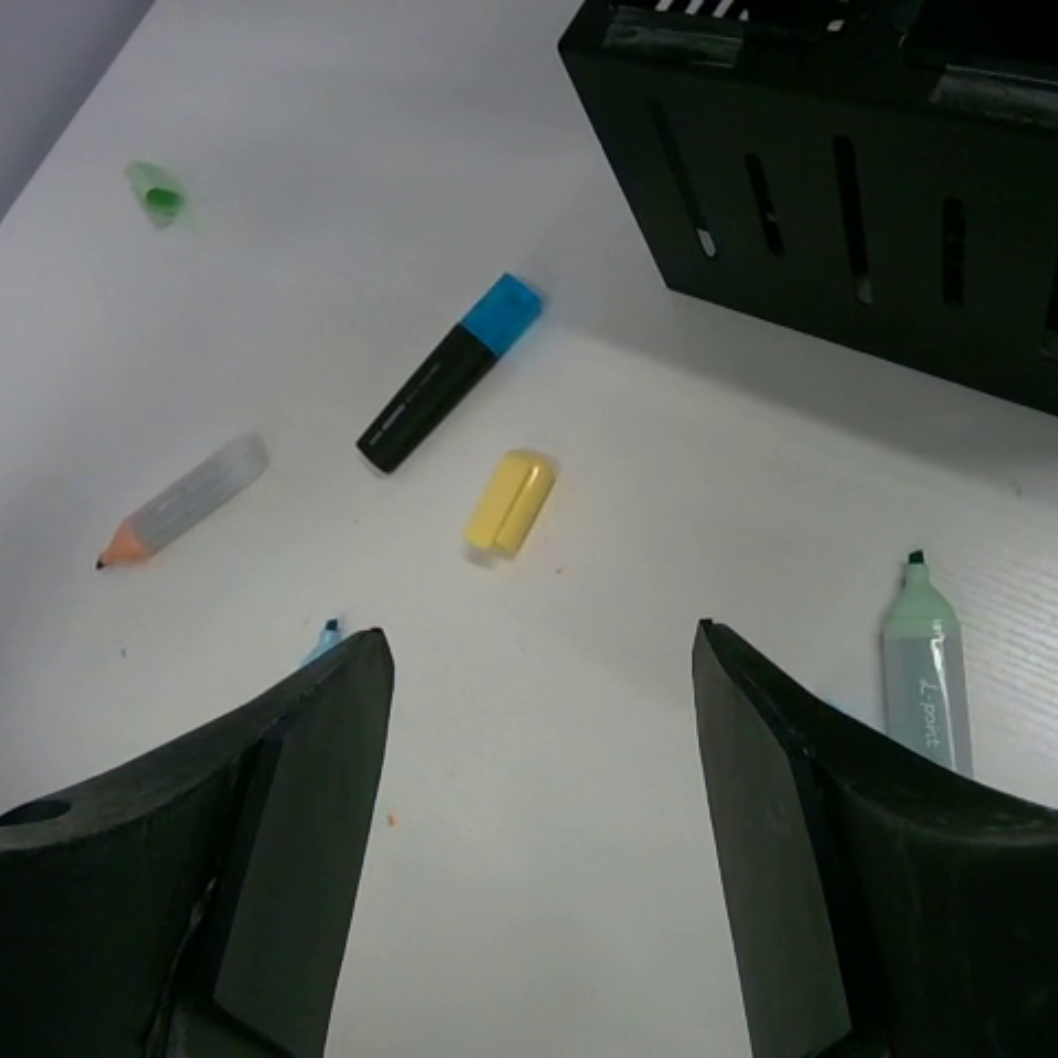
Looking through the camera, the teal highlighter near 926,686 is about 27.2 centimetres away.
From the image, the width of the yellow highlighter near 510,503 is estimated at 2.3 centimetres.
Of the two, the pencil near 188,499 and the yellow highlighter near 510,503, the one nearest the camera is the yellow highlighter.
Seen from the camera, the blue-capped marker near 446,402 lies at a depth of 38.8 centimetres.
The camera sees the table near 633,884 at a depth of 29.3 centimetres.
